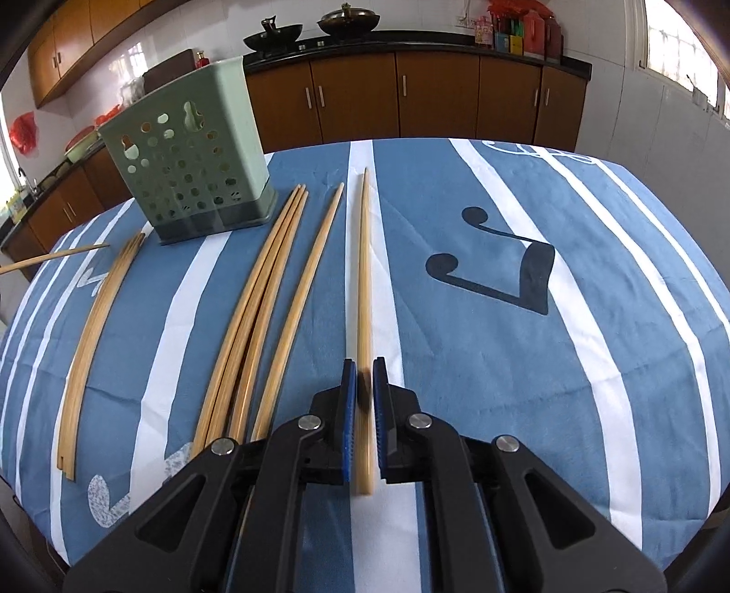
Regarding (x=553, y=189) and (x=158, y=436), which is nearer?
(x=158, y=436)

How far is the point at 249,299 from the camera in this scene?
165 mm

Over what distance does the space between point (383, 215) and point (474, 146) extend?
0.206 metres

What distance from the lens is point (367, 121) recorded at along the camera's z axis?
115.8 cm

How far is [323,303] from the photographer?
0.165 meters

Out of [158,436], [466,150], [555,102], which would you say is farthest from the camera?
[555,102]

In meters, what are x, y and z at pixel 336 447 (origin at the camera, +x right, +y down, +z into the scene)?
(-0.008, 0.043, 0.072)

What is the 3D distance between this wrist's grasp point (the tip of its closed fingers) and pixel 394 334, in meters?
0.029

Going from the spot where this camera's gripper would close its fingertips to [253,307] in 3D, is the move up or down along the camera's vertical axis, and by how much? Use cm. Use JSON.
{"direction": "up", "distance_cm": 3.0}

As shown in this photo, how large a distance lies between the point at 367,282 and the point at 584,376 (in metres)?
0.142

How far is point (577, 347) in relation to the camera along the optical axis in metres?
0.128

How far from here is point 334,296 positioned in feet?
0.550

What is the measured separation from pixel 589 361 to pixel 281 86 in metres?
1.390

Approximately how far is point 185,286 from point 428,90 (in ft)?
4.443

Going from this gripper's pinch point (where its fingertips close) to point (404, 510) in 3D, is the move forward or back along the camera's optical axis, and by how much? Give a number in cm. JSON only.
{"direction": "back", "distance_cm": 3.7}

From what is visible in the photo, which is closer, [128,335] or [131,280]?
[128,335]

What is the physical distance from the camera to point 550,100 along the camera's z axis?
3.298 feet

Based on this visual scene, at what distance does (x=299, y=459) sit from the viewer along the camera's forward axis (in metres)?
0.063

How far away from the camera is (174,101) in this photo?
4.99 inches

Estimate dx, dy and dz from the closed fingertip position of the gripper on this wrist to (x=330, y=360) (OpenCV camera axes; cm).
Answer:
(-1.9, -0.4, 1.2)

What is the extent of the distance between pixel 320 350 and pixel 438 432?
87 mm

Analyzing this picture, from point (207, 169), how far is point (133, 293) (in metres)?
0.129

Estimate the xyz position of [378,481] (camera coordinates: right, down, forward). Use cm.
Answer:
(0.6, 7.9, 10.2)

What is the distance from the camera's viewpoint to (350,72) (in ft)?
3.136

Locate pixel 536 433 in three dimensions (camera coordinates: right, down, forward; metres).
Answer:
(0.082, 0.065, 0.104)

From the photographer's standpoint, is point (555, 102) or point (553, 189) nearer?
point (553, 189)

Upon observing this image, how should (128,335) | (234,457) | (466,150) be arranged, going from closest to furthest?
(234,457)
(128,335)
(466,150)
